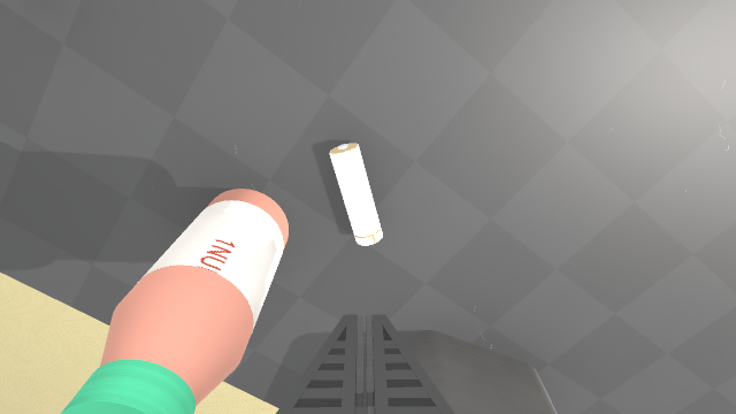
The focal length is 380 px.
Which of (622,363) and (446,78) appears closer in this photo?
(446,78)

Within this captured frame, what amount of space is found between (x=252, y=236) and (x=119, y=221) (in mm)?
92

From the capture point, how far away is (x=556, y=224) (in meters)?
0.204

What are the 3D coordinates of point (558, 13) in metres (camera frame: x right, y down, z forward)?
(0.080, -0.082, 0.162)

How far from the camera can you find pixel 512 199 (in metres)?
0.198

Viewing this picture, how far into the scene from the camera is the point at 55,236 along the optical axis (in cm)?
20.8

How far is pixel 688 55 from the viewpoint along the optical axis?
0.169 m

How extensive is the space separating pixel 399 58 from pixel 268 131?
0.070 m

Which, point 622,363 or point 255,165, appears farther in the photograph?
point 622,363

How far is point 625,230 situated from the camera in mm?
206

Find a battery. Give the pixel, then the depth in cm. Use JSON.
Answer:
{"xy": [357, 193], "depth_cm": 18.2}

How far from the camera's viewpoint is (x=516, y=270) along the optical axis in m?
0.217

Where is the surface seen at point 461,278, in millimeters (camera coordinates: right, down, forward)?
(53, 41, 219)

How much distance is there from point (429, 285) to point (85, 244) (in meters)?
0.192

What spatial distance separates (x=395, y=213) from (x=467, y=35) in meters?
0.090

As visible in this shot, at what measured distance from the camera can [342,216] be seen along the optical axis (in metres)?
0.203

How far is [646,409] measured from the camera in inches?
10.43

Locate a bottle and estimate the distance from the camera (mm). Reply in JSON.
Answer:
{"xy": [190, 312], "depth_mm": 118}
